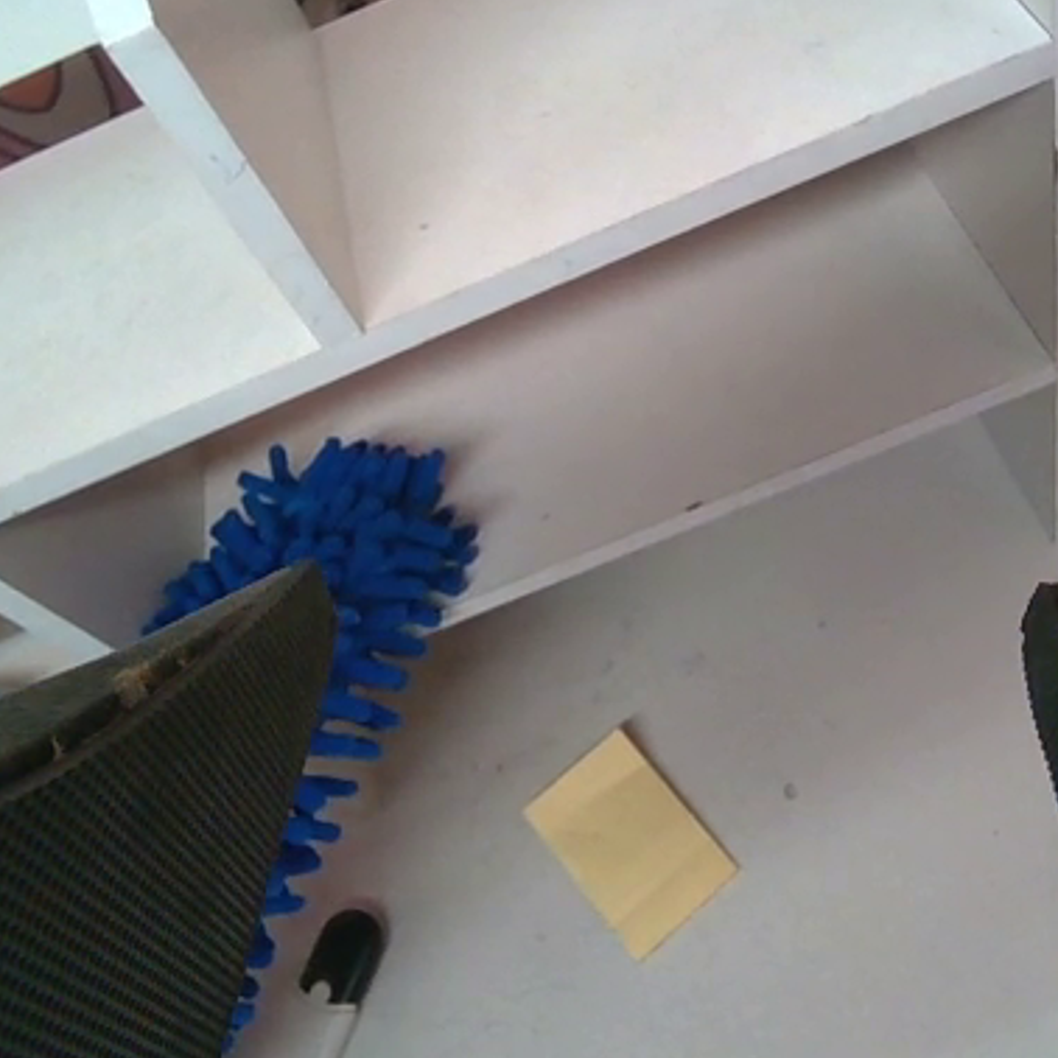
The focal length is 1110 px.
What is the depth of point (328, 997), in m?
0.42
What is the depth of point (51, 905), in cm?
8.4
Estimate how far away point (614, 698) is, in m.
0.48
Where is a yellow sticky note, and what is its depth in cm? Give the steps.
Pixel: (639, 852)
Opposite edges: (568, 773), (689, 916)
Size in pixels = √((689 - 568)² + (916 - 773)²) = 187 px
Real size ≈ 7.6 cm
Depth = focal length · real size / size in pixels = 1110 · 7.6 / 187 = 45.1 cm
